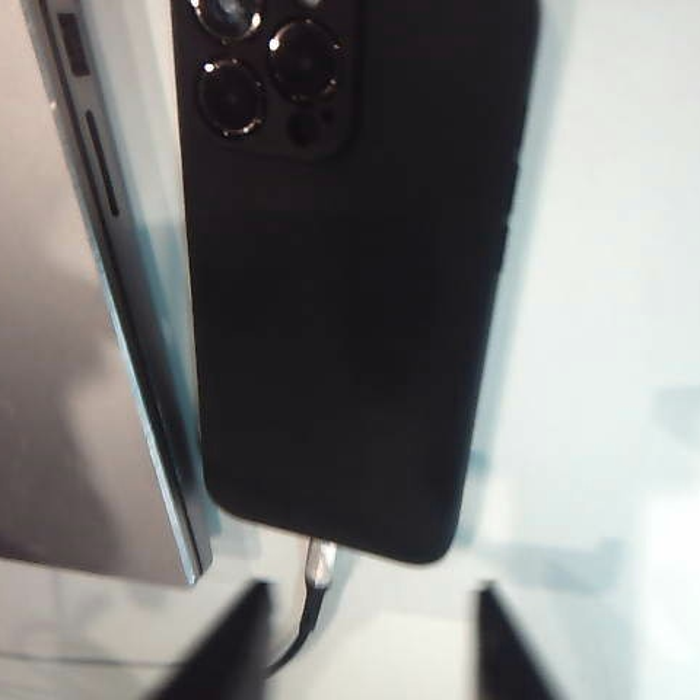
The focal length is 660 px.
From the current fingertip position, the phone at (350, 130) is reached by moving 0.012 m left, 0.046 m up and 0.086 m forward.
